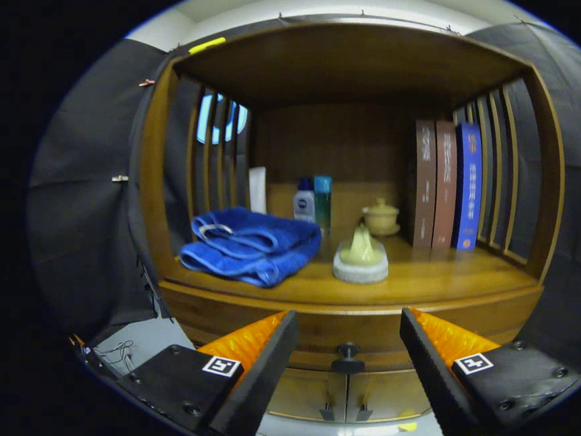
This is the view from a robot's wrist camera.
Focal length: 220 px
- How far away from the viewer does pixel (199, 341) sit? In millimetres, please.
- about 261 millimetres
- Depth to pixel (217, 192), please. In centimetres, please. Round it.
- about 43 centimetres
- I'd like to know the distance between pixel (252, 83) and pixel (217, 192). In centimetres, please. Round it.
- about 25 centimetres
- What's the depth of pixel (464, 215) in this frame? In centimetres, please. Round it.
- about 29 centimetres
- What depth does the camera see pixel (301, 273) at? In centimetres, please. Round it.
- about 29 centimetres
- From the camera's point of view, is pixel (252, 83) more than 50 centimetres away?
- no
